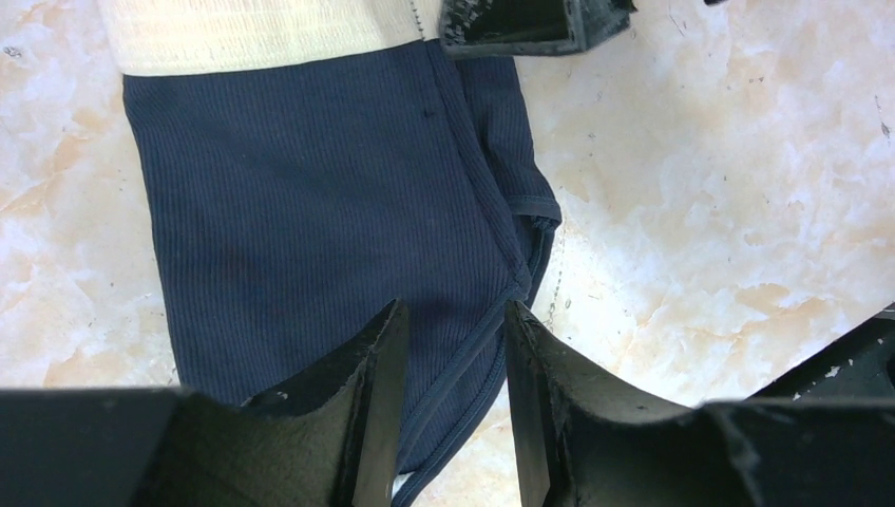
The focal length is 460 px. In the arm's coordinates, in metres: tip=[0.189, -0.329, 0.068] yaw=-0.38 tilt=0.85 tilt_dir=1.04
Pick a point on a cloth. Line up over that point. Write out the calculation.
Cloth: at (349, 192)
Where the gripper would land: (438, 295)
Gap right in the picture ≈ -0.036 m
Gap up in the picture ≈ 0.043 m
Picture right, in the arm's axes = (cos(yaw), sin(yaw)) = (cos(-0.38), sin(-0.38)) = (0.929, -0.371)
Picture up, in the arm's axes = (-sin(yaw), cos(yaw)) = (0.371, 0.929)
Move = gap right × picture right + gap up × picture up = -0.036 × (0.929, -0.371) + 0.043 × (0.371, 0.929) = (-0.017, 0.053) m
Goal = tip + move = (0.189, -0.329) + (-0.017, 0.053) = (0.172, -0.276) m
Length of the move = √((-0.017)² + 0.053²) = 0.056 m
Already lined up (within 0.02 m)? 0.056 ≥ 0.02, so no
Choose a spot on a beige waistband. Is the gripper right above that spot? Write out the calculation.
Beige waistband: at (175, 37)
Where the gripper would land: (438, 295)
Gap right in the picture ≈ -0.099 m
Gap up in the picture ≈ 0.098 m
Picture right, in the arm's axes = (cos(yaw), sin(yaw)) = (cos(-0.38), sin(-0.38)) = (0.929, -0.371)
Picture up, in the arm's axes = (-sin(yaw), cos(yaw)) = (0.371, 0.929)
Move = gap right × picture right + gap up × picture up = -0.099 × (0.929, -0.371) + 0.098 × (0.371, 0.929) = (-0.056, 0.128) m
Goal = tip + move = (0.189, -0.329) + (-0.056, 0.128) = (0.133, -0.201) m
Length of the move = √((-0.056)² + 0.128²) = 0.140 m
Lined up (within 0.02 m)? 0.140 ≥ 0.02, so no
